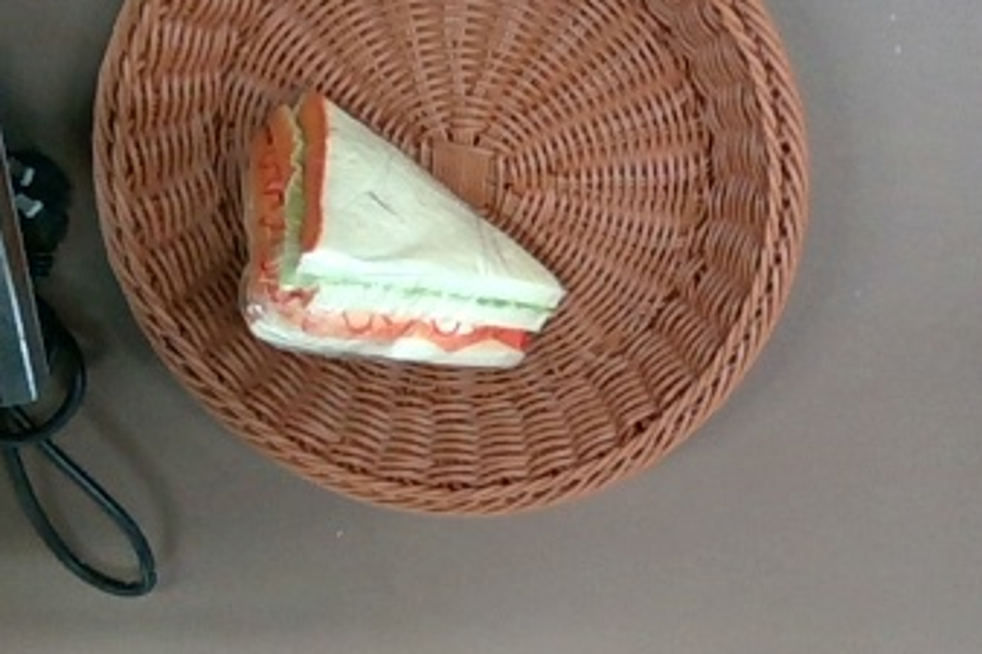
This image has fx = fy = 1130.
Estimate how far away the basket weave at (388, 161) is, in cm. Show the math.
True size ≈ 29.0 cm
Endpoints: (97, 161), (806, 161)
Size in the image = 806 - 97 = 709 px
Distance from the camera = focal length * true size / size in the image = 1130 * 29.0 / 709 = 46.2 cm
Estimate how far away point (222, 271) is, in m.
0.508
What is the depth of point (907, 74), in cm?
50.2
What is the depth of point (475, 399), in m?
0.535
